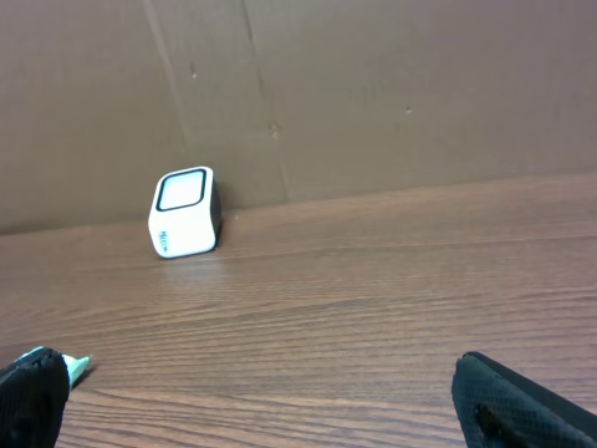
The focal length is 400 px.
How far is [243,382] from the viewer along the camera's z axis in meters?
0.335

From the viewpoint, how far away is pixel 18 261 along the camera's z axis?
0.657 m

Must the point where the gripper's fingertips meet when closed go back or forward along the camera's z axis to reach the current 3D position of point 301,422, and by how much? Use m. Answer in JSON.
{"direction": "forward", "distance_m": 0.198}

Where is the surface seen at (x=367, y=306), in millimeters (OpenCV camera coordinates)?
(65, 80, 396)

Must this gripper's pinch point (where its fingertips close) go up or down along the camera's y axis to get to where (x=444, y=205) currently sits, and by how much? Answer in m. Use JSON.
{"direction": "up", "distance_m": 0.058}

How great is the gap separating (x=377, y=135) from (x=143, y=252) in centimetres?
38.8

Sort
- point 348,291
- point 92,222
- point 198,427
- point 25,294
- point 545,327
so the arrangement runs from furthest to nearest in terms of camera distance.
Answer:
point 92,222 > point 25,294 > point 348,291 > point 545,327 > point 198,427

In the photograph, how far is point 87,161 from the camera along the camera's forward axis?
0.696 meters

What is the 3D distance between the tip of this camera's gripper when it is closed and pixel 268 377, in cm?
26.0

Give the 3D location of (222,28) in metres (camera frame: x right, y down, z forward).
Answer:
(-0.107, -0.274, 0.553)

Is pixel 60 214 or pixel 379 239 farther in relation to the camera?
pixel 60 214

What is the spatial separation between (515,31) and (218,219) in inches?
17.82

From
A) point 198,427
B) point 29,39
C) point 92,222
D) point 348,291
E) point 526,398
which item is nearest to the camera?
point 526,398

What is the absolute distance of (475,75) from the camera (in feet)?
1.759

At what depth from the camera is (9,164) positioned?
734 mm

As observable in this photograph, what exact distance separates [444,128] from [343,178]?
15.5 centimetres

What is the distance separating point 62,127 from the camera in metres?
0.674

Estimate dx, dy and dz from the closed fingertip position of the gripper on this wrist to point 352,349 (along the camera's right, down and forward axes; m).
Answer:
(0.054, 0.072, 0.256)

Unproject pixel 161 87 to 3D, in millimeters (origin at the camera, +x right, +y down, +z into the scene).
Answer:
(-213, -211, 607)

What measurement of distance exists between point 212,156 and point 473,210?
390 millimetres

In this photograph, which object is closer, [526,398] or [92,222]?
[526,398]

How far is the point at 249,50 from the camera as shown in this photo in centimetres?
56.2

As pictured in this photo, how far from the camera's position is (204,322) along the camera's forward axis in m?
0.417

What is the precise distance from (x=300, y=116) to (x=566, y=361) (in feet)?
1.412

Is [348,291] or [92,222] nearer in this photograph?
[348,291]

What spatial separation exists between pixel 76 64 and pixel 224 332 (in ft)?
1.668

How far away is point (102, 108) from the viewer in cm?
64.2
